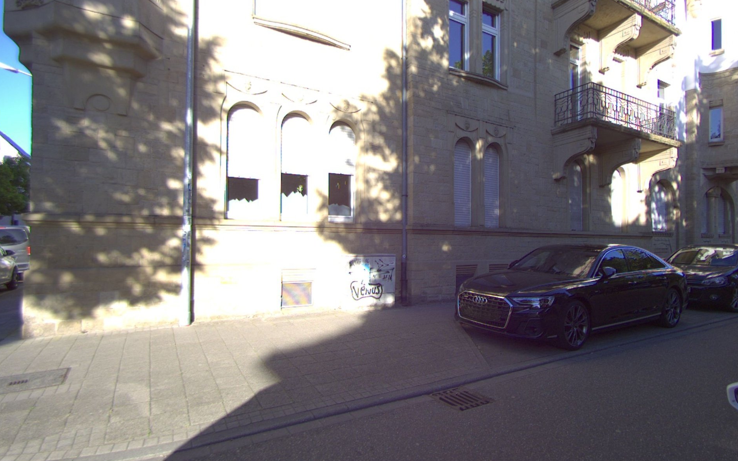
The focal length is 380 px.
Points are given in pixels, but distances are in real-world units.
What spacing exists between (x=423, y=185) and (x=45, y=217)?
672cm

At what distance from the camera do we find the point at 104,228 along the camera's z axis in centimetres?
599

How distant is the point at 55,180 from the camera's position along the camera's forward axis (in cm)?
572

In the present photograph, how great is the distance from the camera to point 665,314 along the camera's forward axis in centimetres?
699

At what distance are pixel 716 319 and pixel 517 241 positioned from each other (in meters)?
4.23

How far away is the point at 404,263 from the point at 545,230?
4703 millimetres

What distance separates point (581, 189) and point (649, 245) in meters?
5.23

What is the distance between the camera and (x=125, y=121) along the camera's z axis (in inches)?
243

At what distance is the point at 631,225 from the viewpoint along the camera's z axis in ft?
43.0

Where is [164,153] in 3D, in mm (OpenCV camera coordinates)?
(-3381, -1217, 6418)

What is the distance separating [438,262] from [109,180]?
21.1ft

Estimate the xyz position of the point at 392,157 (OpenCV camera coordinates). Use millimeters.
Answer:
(544, -1583, 8647)

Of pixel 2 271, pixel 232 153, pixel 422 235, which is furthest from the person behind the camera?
pixel 2 271

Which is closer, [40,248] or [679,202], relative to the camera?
[40,248]

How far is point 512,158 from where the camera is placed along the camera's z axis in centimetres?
1016

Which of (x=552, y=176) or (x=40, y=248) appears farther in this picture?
(x=552, y=176)

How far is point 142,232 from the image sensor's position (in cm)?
625

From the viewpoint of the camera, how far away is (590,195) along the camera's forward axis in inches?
470

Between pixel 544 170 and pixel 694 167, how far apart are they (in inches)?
382

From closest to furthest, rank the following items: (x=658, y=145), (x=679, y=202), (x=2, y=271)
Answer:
(x=2, y=271), (x=658, y=145), (x=679, y=202)

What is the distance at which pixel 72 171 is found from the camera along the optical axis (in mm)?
5828

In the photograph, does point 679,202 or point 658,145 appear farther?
point 679,202

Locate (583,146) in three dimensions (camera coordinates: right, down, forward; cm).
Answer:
(572, -217, 1022)
